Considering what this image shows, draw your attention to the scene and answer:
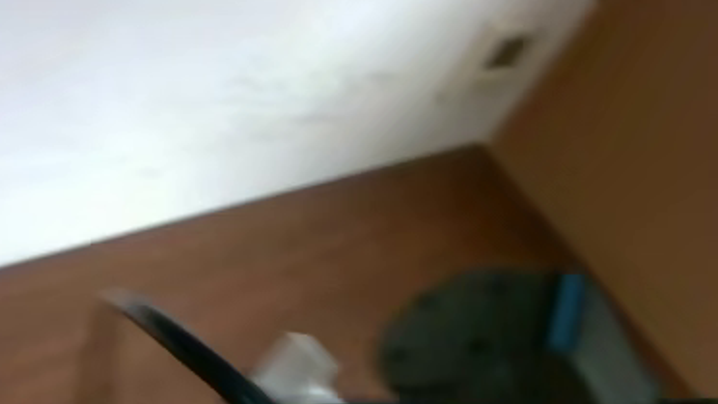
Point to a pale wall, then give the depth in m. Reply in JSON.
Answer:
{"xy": [10, 97], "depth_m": 0.456}

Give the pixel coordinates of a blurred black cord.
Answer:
(226,383)

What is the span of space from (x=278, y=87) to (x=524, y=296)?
0.498 m

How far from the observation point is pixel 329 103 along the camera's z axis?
72.2 centimetres

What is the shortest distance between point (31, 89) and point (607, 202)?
809mm

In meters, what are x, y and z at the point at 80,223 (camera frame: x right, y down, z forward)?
(-0.278, 0.021, 0.615)

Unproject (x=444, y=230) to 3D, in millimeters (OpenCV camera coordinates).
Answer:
(124, 43, 918)

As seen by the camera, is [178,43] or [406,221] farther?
[406,221]

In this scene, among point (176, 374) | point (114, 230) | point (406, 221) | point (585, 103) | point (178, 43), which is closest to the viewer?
point (178, 43)

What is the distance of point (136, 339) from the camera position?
606 millimetres

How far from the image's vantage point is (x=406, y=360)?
18.8 centimetres

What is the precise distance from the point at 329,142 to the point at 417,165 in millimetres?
241

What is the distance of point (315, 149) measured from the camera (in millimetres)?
788

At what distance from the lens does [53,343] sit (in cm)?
56.7

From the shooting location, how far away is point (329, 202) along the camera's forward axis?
85.3 centimetres

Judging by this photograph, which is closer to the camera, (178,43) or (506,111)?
(178,43)

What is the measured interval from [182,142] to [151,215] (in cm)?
11.4

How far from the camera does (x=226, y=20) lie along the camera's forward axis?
1.734 feet

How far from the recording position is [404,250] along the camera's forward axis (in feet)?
2.796
